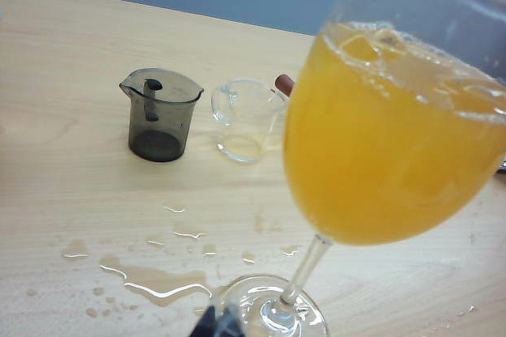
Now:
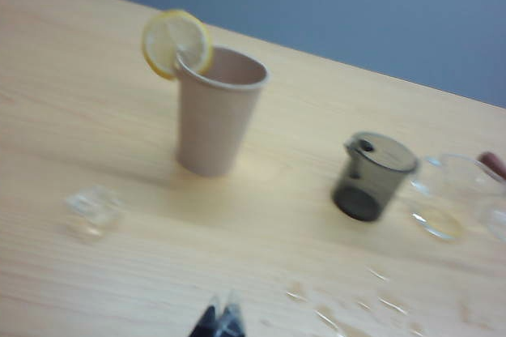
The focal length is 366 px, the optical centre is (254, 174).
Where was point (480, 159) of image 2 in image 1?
[275, 82]
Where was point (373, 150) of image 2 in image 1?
[162, 87]
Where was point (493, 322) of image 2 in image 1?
[285, 224]
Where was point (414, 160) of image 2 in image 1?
[200, 91]
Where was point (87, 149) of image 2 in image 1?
out of view
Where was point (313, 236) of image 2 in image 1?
[102, 189]
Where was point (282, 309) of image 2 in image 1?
[56, 273]
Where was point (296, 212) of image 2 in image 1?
[82, 168]
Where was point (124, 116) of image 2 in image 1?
out of view
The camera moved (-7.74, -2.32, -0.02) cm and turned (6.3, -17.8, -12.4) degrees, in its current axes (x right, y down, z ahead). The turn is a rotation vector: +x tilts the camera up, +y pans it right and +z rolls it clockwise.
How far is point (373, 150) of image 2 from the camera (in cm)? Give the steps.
Match in image 1: (162, 87)
Lens distortion: small
With the camera's turn undone = (162, 87) rotated by (-6.3, 17.8, 12.4) degrees = (293, 125)
Disparity in x = 293 - 373 = -80 px
Pixels from centre = 293 - 254 = 39 px
Depth = (focal length × move right - pixels from centre × move ahead) / disparity = (366 × (-7.74) - 39 × (-0.02)) / (-80) = (-2832.84 - (-0.78)) / (-80) = -2832.06 / (-80) = 35.4 cm
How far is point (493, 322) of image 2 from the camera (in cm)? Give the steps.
Match in image 1: (285, 224)
Lens distortion: small
With the camera's turn undone = (285, 224) rotated by (-6.3, 17.8, 12.4) degrees = (390, 290)
Disparity in x = 390 - 493 = -103 px
Pixels from centre = 390 - 254 = 136 px
Depth = (focal length × move right - pixels from centre × move ahead) / disparity = (366 × (-7.74) - 136 × (-0.02)) / (-103) = (-2832.84 - (-2.72)) / (-103) = -2830.12 / (-103) = 27.5 cm
